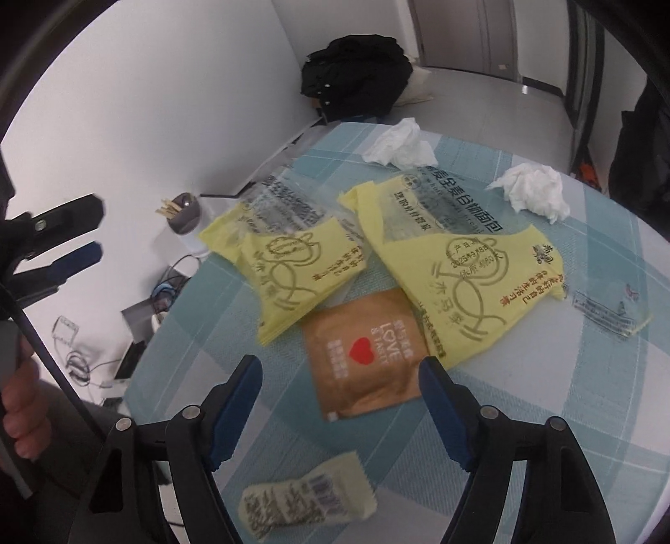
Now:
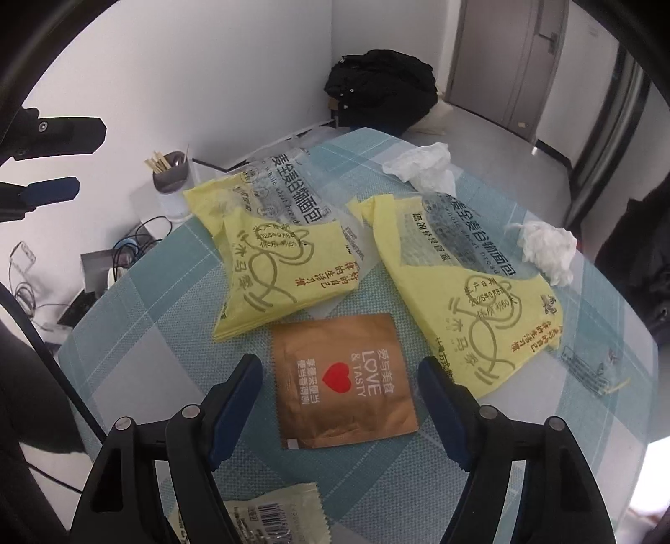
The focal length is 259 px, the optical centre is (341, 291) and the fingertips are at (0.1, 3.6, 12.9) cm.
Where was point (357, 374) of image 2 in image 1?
[379, 345]
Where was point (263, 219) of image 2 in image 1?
[271, 235]
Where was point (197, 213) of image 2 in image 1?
[214, 249]
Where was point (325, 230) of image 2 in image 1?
[325, 228]
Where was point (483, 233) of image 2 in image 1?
[467, 196]
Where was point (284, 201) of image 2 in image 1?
[285, 214]
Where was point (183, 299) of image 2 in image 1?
[221, 321]
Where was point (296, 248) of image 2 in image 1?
[306, 251]
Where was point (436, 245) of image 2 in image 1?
[417, 218]
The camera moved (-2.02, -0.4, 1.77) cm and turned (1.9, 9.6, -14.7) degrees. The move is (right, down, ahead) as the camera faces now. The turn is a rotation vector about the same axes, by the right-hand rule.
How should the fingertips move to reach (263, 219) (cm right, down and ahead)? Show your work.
Match in image 1: (271, 235)
Lens distortion: small
With the camera's turn undone = (271, 235) rotated by (-1.9, -9.6, 14.7) degrees = (240, 219)
Parallax in x = 240 - 263 = -23 px
Pixels from centre = 240 - 341 = -101 px
Depth = (focal length · move right - pixels from centre · move ahead) / parallax = (259 · (-2.02) - (-101) · 1.77) / (-23) = (-523.18 - (-178.77)) / (-23) = -344.41 / (-23) = 15.0 cm
Right of the camera ≈ -4.8 cm
Down from the camera ≈ -4.5 cm
Offset = (right, down, depth) - fingertips = (-4.8, -4.5, 15.0) - (0.1, 3.6, 12.9) = (-4.9, -8.1, 2.1) cm
Between the fingers? no
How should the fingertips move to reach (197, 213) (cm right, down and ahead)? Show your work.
Match in image 1: (214, 249)
Lens distortion: too large to triangulate
Depth ≈ 15.1 cm
Right of the camera ≈ -9.9 cm
Down from the camera ≈ -5.3 cm
Offset = (right, down, depth) - fingertips = (-9.9, -5.3, 15.1) - (0.1, 3.6, 12.9) = (-10.0, -8.9, 2.2) cm
Between the fingers? no
